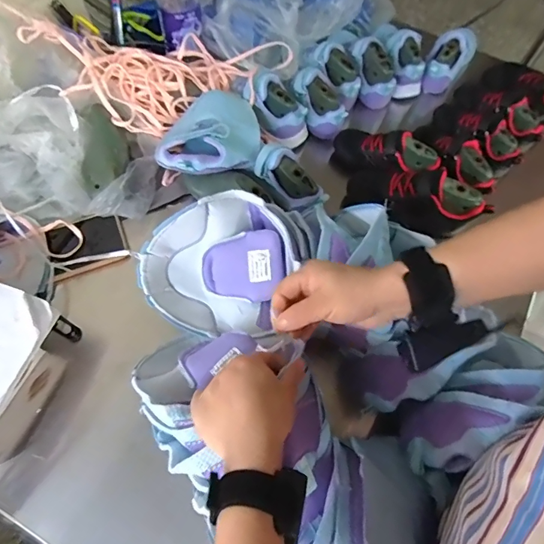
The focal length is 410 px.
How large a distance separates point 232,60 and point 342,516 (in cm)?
63.1

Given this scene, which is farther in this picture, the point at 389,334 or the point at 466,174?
the point at 466,174

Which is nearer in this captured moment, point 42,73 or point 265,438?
point 265,438

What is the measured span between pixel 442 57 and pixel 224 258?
53.1 centimetres

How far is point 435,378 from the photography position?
41.4cm

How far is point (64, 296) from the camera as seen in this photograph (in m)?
0.57

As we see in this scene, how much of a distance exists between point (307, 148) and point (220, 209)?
28.6 cm

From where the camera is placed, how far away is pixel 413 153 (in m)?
0.59

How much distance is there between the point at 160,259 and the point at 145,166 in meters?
0.22

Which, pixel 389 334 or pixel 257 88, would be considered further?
pixel 257 88

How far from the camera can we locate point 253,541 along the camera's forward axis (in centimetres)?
23.3

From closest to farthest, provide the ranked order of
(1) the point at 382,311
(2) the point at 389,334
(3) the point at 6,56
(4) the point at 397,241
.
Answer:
1. (1) the point at 382,311
2. (2) the point at 389,334
3. (4) the point at 397,241
4. (3) the point at 6,56

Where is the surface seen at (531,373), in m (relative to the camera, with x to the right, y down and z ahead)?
(0.251, 0.098, 0.395)

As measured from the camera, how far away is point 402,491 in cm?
36.9

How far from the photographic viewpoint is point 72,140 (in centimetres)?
60.5

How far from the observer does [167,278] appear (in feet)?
1.52

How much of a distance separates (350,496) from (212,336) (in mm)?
202

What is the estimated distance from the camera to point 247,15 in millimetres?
648

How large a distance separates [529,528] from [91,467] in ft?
1.55

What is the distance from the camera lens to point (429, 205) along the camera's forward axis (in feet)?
1.85

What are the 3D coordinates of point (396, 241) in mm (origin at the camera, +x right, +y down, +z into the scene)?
(148, -36, 485)

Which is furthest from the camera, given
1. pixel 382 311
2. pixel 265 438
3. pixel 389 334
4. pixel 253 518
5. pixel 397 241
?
pixel 397 241

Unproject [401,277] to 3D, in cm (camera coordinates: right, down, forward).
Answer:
(10.7, 0.5, 33.8)
